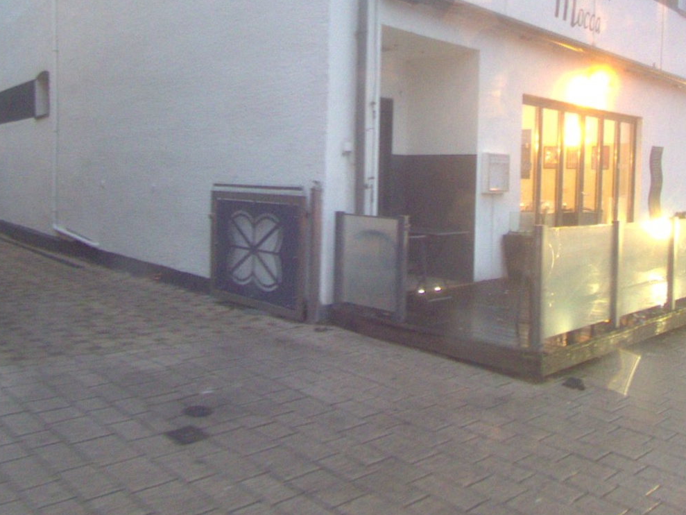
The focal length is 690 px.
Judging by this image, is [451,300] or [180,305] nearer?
[451,300]

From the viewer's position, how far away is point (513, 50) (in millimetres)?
8937

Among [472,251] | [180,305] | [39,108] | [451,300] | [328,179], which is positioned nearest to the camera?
[328,179]

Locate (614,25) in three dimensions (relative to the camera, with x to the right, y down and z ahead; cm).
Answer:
(432, -357, 1113)

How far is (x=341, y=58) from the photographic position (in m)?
6.57

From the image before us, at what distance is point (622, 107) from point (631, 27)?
1.33 m

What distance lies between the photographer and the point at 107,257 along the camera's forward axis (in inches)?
436

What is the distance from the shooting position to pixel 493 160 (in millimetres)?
8719

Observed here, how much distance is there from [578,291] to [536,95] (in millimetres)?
4700

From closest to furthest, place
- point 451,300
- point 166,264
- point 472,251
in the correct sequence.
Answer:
point 451,300
point 472,251
point 166,264

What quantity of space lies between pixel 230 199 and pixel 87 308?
1.92m

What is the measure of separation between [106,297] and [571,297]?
201 inches

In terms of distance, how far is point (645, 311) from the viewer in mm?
6892

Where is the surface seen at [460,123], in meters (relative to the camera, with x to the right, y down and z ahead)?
(1.46, -1.63, 8.70)

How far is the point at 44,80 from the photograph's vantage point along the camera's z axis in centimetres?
1398

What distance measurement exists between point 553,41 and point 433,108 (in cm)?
223

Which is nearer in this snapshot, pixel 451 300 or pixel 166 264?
pixel 451 300

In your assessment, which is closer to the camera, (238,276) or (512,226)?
(238,276)

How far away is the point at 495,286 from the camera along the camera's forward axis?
827 centimetres

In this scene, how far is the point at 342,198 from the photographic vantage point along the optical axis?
6778mm

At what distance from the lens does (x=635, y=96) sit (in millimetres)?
11991

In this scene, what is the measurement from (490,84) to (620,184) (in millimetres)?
4591

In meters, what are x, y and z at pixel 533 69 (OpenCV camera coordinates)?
(2.56, -2.44, 9.36)
